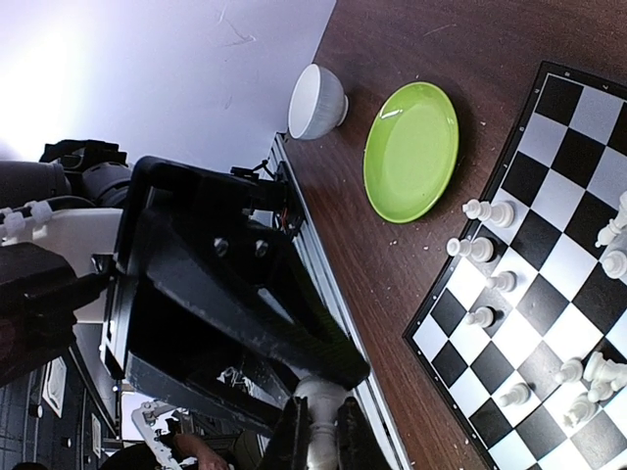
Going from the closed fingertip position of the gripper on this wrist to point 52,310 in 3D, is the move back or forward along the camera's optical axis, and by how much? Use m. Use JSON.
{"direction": "back", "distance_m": 0.020}

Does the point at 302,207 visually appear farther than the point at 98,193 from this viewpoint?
Yes

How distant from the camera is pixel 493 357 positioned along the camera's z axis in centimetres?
21.2

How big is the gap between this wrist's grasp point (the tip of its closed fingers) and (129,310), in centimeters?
7.6

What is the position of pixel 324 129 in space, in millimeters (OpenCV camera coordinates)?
(9, -151, 475)

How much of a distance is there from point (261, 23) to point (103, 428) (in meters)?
4.512

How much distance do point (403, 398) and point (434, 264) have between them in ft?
0.483

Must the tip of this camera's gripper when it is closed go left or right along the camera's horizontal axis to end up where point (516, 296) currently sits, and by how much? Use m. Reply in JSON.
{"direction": "right", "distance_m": 0.137}

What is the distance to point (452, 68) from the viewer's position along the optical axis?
29.1 centimetres

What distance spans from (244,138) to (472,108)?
2.033 ft

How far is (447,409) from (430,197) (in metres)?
0.200

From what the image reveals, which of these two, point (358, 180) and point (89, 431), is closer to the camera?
point (358, 180)

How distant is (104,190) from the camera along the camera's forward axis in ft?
0.510

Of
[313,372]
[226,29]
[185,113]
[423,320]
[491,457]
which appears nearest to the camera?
[313,372]

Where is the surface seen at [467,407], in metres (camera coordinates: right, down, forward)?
(0.120, 0.141, 0.224)

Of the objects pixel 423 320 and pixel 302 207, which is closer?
pixel 423 320

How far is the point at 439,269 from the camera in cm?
29.7

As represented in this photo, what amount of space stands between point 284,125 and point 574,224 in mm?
712

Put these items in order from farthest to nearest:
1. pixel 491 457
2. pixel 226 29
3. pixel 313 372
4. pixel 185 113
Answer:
pixel 185 113
pixel 226 29
pixel 491 457
pixel 313 372

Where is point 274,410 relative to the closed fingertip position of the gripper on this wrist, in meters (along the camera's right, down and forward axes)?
(-0.016, 0.005, 0.008)

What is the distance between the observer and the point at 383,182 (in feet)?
1.225

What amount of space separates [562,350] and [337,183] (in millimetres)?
386

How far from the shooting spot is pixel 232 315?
9.3 cm

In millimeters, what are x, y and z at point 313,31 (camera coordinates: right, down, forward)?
(-10, -433, 631)

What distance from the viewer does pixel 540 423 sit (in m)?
0.163

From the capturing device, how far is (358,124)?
0.456 meters

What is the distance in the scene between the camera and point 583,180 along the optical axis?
0.530 ft
